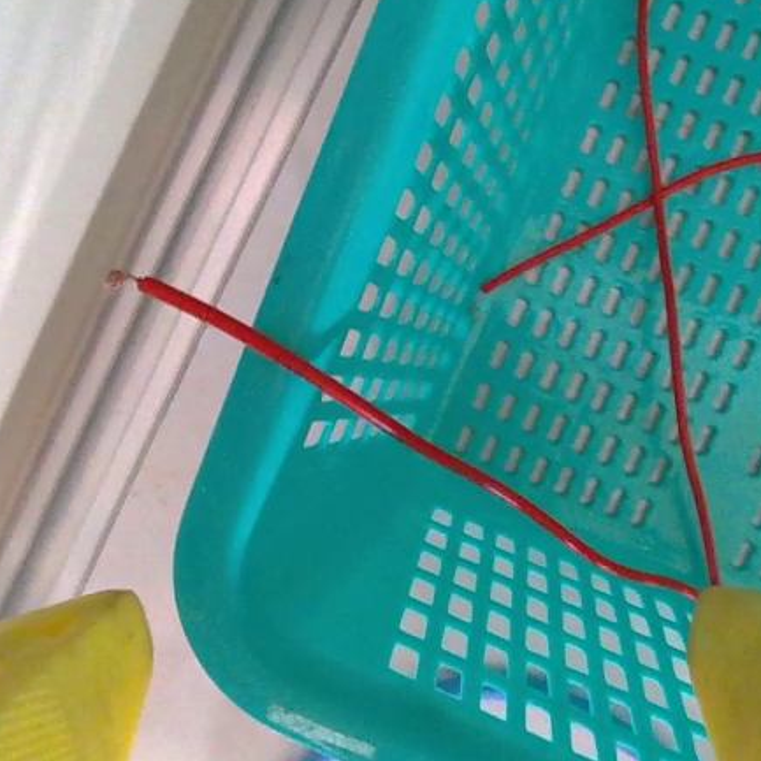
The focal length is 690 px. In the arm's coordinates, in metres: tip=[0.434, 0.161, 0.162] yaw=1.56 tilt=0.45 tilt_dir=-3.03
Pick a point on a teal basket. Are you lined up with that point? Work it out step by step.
Teal basket: at (380, 610)
Going straight down, the gripper lands at: (443, 471)
Offset right in the picture ≈ -0.014 m
Offset up in the picture ≈ -0.021 m
Picture right, in the arm's axes = (cos(yaw), sin(yaw)) = (cos(1.56), sin(1.56)) = (0.011, 1.000)
Picture up, in the arm's axes = (-sin(yaw), cos(yaw)) = (-1.000, 0.011)
Move = offset right * picture right + offset up * picture up = -0.014 * (0.011, 1.000) + (-0.021) * (-1.000, 0.011) = (0.021, -0.014) m
Goal = tip + move = (0.434, 0.161) + (0.021, -0.014) = (0.455, 0.147) m
Distance to move = sqrt(0.021^2 + (-0.014)^2) = 0.025 m
Lined up (within 0.02 m)? 0.025 >= 0.02, so no
